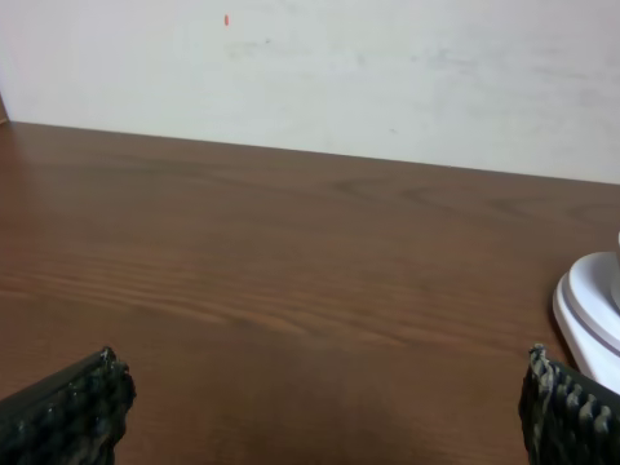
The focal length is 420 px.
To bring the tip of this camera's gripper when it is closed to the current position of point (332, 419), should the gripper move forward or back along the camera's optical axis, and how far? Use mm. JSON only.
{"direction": "forward", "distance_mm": 162}

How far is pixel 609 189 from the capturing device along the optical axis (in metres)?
0.553

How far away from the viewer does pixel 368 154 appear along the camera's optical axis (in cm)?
58.5

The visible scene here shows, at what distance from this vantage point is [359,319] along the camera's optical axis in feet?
1.082

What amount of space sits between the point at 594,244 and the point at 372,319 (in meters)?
0.284

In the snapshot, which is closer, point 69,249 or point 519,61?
point 69,249

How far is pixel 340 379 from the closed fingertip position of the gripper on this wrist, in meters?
0.199

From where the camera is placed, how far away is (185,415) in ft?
0.840

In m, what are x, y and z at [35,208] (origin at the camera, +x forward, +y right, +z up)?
(0.443, -0.283, 0.025)

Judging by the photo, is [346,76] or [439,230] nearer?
[439,230]

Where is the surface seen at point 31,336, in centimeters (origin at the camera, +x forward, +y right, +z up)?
(30.3, -19.6, -7.4)

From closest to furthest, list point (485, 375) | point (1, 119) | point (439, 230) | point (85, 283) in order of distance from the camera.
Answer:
1. point (485, 375)
2. point (85, 283)
3. point (439, 230)
4. point (1, 119)

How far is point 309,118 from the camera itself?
56.8cm

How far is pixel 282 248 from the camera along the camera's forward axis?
15.89 inches

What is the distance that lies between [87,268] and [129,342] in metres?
0.104

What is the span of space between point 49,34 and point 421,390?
0.608m

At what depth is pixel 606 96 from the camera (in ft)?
1.665

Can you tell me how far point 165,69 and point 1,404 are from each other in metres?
0.560

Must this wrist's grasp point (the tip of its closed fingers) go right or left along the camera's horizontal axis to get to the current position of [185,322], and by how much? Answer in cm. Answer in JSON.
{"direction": "left", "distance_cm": 9.7}

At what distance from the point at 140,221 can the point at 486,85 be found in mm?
440

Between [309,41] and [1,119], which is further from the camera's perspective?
[1,119]

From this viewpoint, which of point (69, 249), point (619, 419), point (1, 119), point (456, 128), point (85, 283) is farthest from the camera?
point (1, 119)

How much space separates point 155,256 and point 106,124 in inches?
12.54

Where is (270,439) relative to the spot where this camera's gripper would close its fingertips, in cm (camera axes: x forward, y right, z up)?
(15.0, -2.6, -8.7)

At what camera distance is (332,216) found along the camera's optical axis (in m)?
0.458

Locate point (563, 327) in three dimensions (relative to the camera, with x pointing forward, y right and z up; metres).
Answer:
(0.313, 0.196, -0.073)

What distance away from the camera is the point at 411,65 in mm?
516
